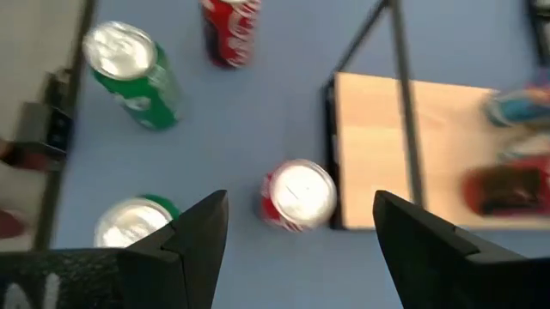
Operator: After the wrist spins the camera half a turn around its viewing axis, where would the blue-and-red can at (514, 107) be relative to the red can at (229, 15): left or right?
Robot: left
Operator: Which way should a virtual pan shift the view, right or left, so that the green soda can at (125, 55) drifts toward the edge?
Robot: right
Operator: If a marble started at the green soda can at (125, 55) and rolled straight toward the left edge of the photo, would it cross the photo's centre line?
Robot: no
Operator: If a banner gradually covered the image from the bottom up, which of the red can at (229, 15) or the blue-and-red can at (514, 107) would be hidden first?
Robot: the blue-and-red can
Operator: If I nudge the red can at (229, 15) horizontally to decrease its separation from the gripper, does it move right or left?
Robot: right
Operator: In a depth map from this camera where larger values mean farther, would the green soda can at (125, 55) have a smaller value than the blue-and-red can at (514, 107)?
Robot: yes
